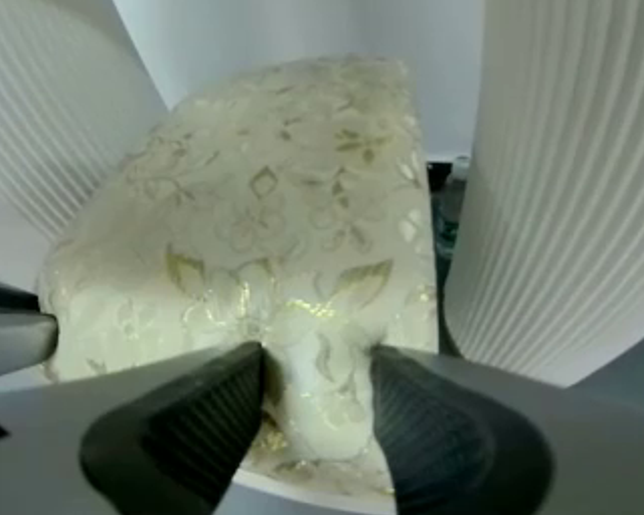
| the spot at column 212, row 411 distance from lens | 8.5 centimetres. |
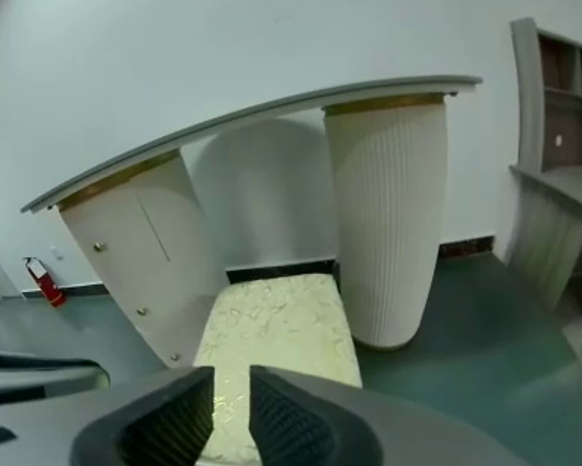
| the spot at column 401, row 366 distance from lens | 64.1 centimetres. |
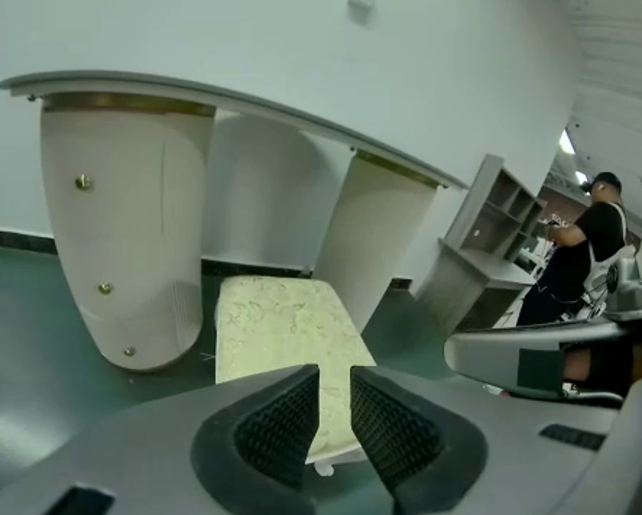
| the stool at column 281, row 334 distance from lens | 33.8 centimetres. |
